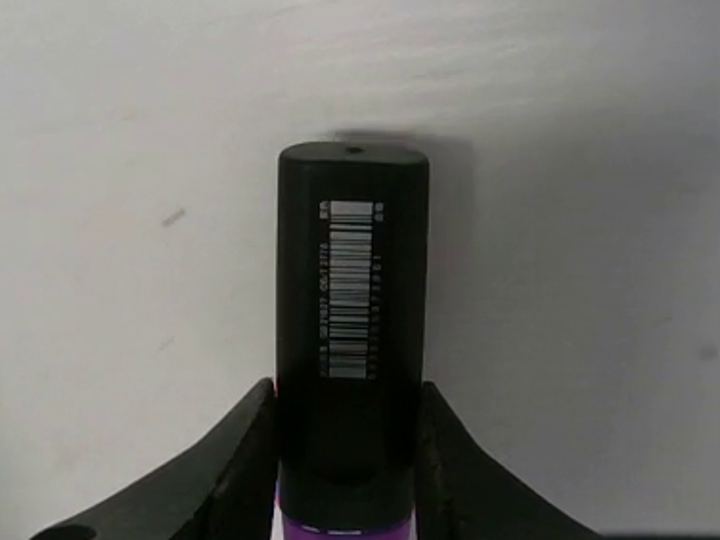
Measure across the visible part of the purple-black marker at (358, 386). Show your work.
Actual size ≈ 2.5 cm
Edge pixels: (277, 385), (417, 388)
Size in pixels = sqrt((417 - 277)^2 + (388 - 385)^2) = 140 px
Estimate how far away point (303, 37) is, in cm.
12.8
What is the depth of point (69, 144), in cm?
15.0
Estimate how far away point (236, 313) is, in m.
0.162
